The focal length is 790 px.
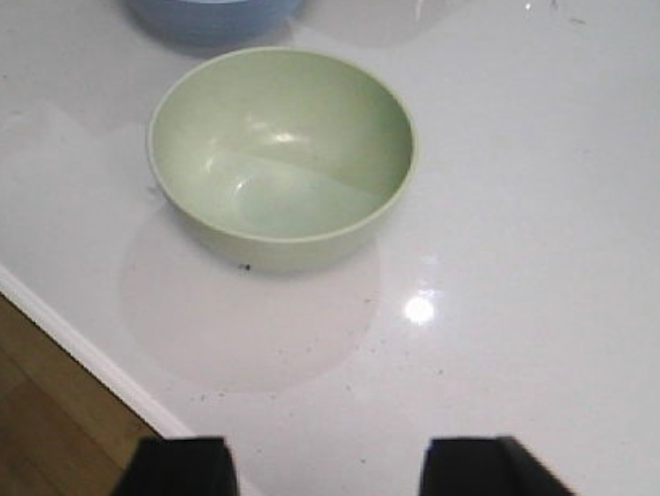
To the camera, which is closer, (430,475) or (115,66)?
(430,475)

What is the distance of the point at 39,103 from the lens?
48.1 centimetres

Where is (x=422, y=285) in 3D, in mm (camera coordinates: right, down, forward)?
(49, 20, 420)

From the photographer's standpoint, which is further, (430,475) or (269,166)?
(269,166)

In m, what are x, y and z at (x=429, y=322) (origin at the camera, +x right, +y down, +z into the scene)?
(0.051, 0.038, 0.406)

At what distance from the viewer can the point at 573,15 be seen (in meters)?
0.572

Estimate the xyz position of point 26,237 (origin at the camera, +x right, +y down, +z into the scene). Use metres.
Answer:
(-0.162, -0.005, 0.421)

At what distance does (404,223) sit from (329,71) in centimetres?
9.2

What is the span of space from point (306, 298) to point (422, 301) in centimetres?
6.1

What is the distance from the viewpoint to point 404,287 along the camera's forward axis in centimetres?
41.8

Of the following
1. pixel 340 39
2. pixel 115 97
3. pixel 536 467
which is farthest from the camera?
pixel 340 39

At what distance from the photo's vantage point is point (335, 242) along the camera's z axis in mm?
368

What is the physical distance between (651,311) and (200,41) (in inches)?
12.37

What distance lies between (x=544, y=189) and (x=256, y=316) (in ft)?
0.620

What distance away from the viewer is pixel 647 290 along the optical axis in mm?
430

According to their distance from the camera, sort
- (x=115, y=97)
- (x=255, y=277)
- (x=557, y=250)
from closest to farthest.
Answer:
(x=255, y=277), (x=557, y=250), (x=115, y=97)

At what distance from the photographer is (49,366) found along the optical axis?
3.836 ft

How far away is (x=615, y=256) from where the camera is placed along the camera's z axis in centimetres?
44.2

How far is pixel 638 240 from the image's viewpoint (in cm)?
45.0

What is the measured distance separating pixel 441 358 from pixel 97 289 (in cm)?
17.9

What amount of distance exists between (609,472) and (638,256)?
0.132 metres

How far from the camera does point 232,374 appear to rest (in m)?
0.380

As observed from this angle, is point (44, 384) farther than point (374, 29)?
Yes
